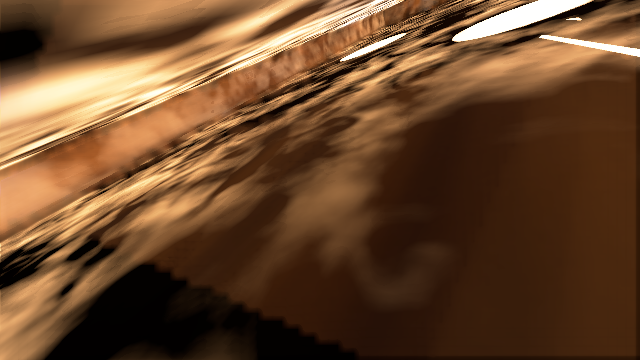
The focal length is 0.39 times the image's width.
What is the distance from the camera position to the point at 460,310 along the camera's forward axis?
0.029 m

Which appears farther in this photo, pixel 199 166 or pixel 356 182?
pixel 199 166

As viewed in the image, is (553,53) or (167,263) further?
(553,53)

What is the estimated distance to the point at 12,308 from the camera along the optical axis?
0.251 feet

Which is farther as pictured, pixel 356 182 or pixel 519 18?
pixel 519 18

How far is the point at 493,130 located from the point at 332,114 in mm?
78

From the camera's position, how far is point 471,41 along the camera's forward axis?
0.146m

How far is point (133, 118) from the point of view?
0.238 m

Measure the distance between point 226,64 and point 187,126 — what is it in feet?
0.506

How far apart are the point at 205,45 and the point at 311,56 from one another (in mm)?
417

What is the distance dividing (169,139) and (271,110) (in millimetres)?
122

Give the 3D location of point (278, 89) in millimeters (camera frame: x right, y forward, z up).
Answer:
(-55, 350, 120)

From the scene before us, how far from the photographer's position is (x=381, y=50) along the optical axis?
10.91 inches

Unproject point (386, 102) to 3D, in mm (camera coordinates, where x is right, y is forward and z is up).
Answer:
(27, 109, 32)

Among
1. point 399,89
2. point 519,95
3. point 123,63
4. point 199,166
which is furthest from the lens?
point 199,166

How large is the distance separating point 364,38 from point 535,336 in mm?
652

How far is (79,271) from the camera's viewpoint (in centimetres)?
8.1

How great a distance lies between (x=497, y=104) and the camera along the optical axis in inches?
2.71

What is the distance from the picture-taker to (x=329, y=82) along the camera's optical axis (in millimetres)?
223

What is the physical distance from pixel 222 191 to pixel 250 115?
158 mm

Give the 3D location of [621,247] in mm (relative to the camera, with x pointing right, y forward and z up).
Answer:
(33, 29, -7)

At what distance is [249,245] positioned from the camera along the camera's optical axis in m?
0.057

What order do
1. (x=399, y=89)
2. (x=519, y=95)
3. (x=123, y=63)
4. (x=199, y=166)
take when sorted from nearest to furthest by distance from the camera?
(x=123, y=63) → (x=519, y=95) → (x=399, y=89) → (x=199, y=166)
